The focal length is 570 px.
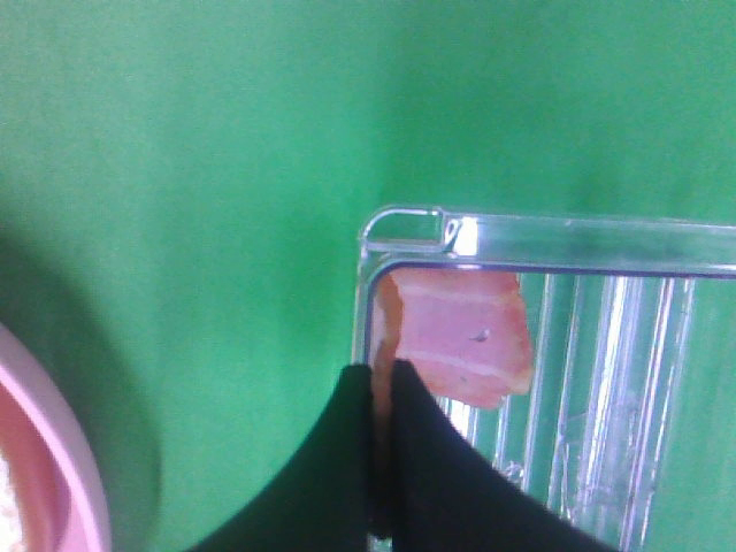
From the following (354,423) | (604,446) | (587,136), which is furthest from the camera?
(604,446)

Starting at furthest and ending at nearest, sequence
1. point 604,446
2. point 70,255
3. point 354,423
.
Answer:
1. point 604,446
2. point 70,255
3. point 354,423

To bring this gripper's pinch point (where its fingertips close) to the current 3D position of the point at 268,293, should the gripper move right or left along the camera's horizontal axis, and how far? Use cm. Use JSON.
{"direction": "left", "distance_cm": 3.2}

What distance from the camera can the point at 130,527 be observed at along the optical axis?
0.19m

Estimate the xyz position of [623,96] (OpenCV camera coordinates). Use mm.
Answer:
(84, -53, 191)

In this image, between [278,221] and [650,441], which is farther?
[650,441]

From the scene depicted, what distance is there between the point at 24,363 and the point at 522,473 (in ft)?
0.54

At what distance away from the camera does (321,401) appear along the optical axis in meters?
0.19

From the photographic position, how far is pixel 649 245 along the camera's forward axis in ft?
0.66

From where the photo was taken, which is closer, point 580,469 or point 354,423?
point 354,423

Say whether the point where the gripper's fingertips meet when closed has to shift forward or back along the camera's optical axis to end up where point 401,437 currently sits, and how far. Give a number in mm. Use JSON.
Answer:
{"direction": "back", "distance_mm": 32}

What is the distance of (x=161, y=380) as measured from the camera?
0.18 meters

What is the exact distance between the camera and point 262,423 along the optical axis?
7.55 inches

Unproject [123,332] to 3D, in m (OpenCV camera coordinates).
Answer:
(-0.075, 0.024, 0.179)

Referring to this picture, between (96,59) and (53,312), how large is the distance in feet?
0.25

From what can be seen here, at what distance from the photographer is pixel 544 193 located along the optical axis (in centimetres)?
19.4

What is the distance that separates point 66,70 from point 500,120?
13.0cm

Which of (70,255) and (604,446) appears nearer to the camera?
(70,255)

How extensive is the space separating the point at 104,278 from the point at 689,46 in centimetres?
20.1

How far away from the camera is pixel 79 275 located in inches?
6.82

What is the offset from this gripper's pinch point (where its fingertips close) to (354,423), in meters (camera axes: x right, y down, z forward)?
(-0.002, -0.005, -0.029)

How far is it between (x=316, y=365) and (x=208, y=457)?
1.83 inches

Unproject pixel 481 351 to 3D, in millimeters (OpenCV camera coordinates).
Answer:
(38, 32, 191)

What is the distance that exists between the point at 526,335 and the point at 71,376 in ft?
0.47

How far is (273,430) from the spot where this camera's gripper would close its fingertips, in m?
0.08

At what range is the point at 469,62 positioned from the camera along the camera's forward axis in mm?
181

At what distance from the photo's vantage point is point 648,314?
208 millimetres
